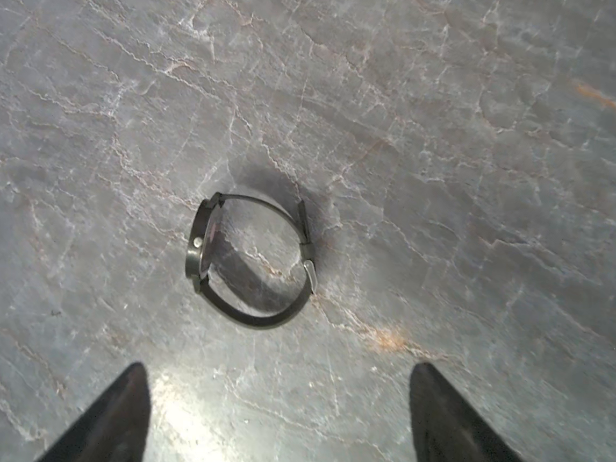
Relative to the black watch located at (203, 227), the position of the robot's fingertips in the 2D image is lower.
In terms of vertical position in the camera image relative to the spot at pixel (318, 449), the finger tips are further up.
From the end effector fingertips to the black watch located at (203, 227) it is 9.3cm.
